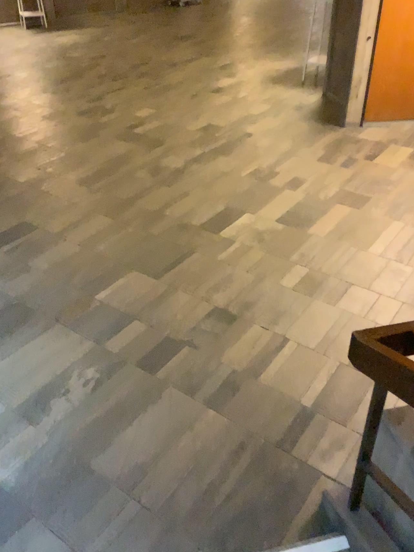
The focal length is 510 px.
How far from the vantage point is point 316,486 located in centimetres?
235

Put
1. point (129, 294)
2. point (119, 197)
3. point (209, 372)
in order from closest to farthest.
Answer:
point (209, 372) → point (129, 294) → point (119, 197)

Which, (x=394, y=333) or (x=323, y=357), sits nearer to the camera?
(x=394, y=333)

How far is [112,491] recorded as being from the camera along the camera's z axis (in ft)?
7.70

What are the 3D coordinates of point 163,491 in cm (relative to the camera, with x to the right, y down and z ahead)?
(-19, 96, 234)

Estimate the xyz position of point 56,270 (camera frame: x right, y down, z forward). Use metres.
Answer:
(-1.09, -0.04, 3.75)

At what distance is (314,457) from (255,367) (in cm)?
63

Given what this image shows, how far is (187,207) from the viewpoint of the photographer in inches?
177

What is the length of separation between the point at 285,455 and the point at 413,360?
1.11 m

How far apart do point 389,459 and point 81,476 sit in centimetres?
136

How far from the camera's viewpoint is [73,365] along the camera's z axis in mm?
2985

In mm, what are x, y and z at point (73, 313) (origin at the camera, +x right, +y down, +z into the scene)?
(-860, 245, 3350)

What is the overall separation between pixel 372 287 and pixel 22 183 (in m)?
3.36

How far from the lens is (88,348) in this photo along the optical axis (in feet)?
10.2

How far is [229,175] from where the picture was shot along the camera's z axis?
494 cm

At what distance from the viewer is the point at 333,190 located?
4744 millimetres

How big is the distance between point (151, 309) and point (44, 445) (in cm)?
112

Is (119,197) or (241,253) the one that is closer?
(241,253)

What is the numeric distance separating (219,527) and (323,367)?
1.10 m

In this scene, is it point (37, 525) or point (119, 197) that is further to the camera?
point (119, 197)

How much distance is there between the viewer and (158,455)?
2.50m

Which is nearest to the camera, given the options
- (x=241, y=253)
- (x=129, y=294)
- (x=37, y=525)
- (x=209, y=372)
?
(x=37, y=525)

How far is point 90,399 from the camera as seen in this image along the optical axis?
2.78m
